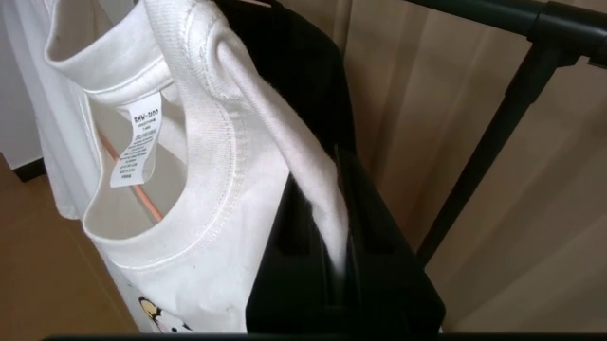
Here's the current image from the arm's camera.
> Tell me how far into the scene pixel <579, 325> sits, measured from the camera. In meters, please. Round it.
0.77
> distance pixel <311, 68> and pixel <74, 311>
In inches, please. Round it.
48
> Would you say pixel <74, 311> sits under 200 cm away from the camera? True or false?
true
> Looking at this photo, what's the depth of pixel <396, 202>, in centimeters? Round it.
99
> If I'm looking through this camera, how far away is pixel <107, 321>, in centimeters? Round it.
108
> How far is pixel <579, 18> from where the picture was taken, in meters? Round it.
0.20
